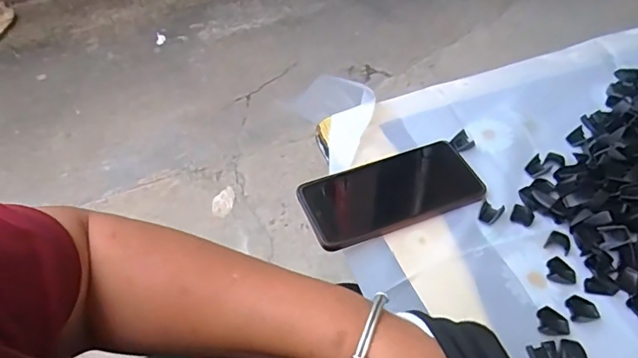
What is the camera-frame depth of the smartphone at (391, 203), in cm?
47.9
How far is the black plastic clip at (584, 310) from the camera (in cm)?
39.7
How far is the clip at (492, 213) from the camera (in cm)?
46.0
